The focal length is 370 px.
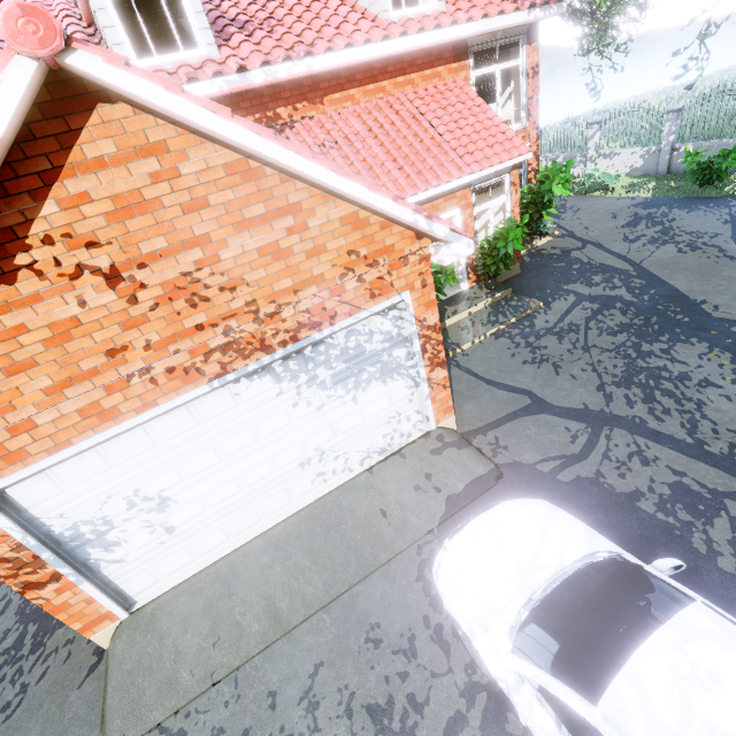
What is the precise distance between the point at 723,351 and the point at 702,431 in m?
2.30

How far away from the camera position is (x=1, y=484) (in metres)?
3.58

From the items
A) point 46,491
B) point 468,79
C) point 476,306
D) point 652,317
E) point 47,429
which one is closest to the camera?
point 47,429

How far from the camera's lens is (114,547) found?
454 cm

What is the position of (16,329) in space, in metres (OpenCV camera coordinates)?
(-3.07, -0.34, 3.21)

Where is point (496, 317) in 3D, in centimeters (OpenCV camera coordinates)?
(323, -126, 927)

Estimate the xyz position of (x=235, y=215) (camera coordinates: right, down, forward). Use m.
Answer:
(-1.33, -1.52, 3.67)

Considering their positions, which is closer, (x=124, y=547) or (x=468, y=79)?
(x=124, y=547)

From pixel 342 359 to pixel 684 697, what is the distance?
422 centimetres

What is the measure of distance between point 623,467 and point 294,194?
5648 millimetres

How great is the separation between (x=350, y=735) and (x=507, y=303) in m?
9.01

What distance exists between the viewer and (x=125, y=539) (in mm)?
4566

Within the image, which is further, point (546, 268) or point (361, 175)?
point (546, 268)

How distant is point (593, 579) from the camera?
3340 millimetres

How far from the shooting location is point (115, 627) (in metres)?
4.85

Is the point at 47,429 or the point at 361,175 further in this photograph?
the point at 361,175

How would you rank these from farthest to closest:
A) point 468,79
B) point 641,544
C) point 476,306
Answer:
1. point 468,79
2. point 476,306
3. point 641,544

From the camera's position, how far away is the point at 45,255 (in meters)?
3.12

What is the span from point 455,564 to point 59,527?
4421mm

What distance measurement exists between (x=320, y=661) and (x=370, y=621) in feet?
2.27

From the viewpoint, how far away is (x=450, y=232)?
4.60 m

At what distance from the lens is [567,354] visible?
7629 mm

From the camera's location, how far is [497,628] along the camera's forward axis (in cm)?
327
